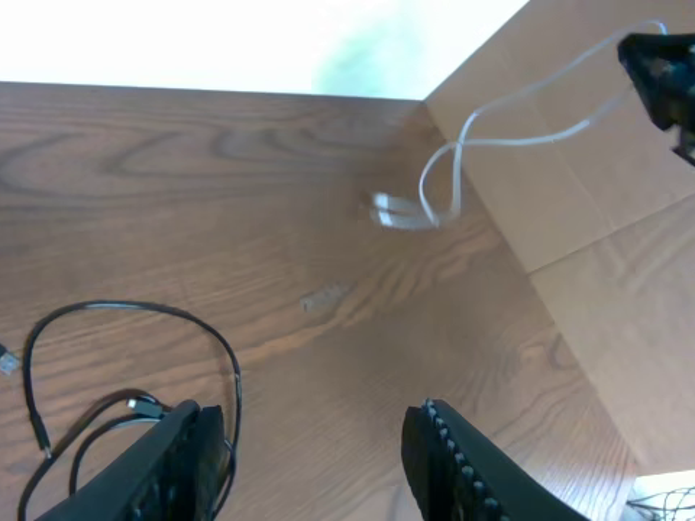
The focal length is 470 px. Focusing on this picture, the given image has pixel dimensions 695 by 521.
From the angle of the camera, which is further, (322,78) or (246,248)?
(322,78)

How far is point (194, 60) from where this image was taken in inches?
21.26

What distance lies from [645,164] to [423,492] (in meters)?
0.859

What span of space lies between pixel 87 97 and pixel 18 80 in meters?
0.064

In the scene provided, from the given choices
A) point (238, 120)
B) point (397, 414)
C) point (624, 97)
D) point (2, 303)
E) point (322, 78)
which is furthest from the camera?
point (624, 97)

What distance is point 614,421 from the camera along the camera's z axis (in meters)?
0.888

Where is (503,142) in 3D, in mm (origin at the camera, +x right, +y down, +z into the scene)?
(290, -221, 903)

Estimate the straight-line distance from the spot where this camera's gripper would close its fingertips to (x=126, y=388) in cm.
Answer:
34.3

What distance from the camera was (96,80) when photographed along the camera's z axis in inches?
19.21

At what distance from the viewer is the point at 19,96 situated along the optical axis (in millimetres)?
430

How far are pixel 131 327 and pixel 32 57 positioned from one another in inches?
10.83

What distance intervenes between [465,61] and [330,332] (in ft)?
2.086

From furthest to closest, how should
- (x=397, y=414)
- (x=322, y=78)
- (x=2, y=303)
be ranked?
(x=322, y=78) → (x=397, y=414) → (x=2, y=303)

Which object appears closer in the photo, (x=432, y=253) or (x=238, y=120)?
(x=238, y=120)

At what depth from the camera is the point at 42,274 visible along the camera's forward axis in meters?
0.375

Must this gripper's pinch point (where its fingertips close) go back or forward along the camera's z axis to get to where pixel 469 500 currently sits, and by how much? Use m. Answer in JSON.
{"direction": "back", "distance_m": 0.034}

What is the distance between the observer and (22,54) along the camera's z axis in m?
0.413

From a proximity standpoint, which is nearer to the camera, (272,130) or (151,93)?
(151,93)

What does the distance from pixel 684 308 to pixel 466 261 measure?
345mm

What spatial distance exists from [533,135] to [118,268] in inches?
29.19

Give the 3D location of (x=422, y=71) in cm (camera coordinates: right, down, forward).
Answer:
(13.4, -34.5, 86.7)

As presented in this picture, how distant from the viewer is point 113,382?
0.375m

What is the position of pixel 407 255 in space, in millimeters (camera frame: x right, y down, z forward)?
(88, -8, 714)

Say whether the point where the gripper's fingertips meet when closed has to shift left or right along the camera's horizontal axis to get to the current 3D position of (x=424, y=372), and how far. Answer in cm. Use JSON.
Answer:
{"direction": "right", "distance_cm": 10.7}

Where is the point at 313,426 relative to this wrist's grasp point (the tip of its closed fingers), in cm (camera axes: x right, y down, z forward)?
(-2.8, 13.6, 38.5)

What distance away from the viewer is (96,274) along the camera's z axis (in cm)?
40.4

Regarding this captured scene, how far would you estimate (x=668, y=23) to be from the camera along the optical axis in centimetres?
71.7
